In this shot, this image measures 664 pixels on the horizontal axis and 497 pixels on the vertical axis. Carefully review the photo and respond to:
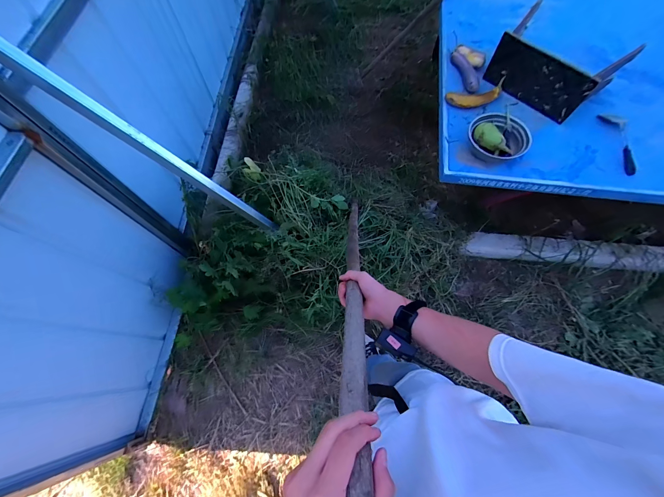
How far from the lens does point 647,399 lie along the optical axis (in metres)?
0.205

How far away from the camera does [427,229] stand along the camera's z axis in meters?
1.353

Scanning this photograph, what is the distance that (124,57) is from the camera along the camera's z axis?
102.7 cm

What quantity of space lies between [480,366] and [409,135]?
5.389ft

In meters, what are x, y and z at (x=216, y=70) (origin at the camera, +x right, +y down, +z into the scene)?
(-0.667, -1.035, 1.632)

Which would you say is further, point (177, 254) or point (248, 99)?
point (248, 99)

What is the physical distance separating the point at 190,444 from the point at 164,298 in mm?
658

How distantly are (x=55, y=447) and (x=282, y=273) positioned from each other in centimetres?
91.5

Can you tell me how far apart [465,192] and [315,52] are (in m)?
1.446

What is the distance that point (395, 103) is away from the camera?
73.52 inches

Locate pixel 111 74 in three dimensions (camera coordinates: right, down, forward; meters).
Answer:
(-0.758, -0.598, 0.968)

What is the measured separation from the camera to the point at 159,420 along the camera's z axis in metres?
1.288

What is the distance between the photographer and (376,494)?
9.48 inches

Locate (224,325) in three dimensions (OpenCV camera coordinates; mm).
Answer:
(-546, 392, 1426)

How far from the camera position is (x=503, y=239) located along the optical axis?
1397 mm

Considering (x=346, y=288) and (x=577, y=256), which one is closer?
(x=346, y=288)

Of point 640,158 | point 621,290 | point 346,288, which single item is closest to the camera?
point 346,288

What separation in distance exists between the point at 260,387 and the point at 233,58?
1.950 metres

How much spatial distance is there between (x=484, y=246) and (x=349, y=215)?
2.513ft

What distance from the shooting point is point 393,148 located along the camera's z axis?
1753 millimetres

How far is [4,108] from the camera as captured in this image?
651mm

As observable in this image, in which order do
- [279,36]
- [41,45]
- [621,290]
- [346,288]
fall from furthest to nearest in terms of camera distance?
[279,36] → [621,290] → [41,45] → [346,288]
